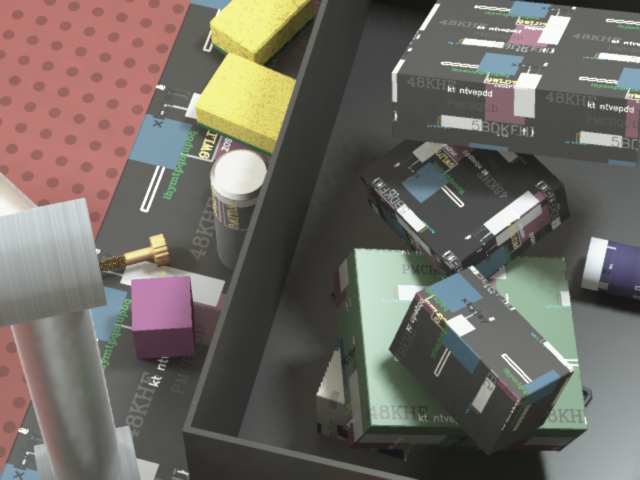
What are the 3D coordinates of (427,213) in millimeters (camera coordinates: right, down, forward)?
(89, -22, 1793)

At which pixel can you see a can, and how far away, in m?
(235, 199), 1.863 m

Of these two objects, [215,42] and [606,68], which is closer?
[606,68]

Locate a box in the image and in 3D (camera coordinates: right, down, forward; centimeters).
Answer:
(480, 359), at (12.4, 9.3, 167.1)

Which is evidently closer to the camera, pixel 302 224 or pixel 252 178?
pixel 252 178

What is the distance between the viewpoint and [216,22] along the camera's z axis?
6.807ft

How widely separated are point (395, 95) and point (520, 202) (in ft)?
0.45

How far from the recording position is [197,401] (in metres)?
1.66

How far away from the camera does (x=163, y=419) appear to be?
6.233 feet

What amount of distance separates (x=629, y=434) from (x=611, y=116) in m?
0.32

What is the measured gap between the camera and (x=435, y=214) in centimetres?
179.1

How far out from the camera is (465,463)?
73.68 inches

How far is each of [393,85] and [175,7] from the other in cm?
130.3

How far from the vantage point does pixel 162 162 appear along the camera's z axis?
6.690 ft

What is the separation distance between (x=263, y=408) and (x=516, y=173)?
314 mm

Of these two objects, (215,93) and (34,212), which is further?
(215,93)

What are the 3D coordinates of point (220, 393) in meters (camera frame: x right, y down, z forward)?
(-0.081, 0.125, 1.753)

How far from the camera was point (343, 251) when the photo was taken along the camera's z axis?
1.98m

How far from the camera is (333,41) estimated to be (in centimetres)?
194.1
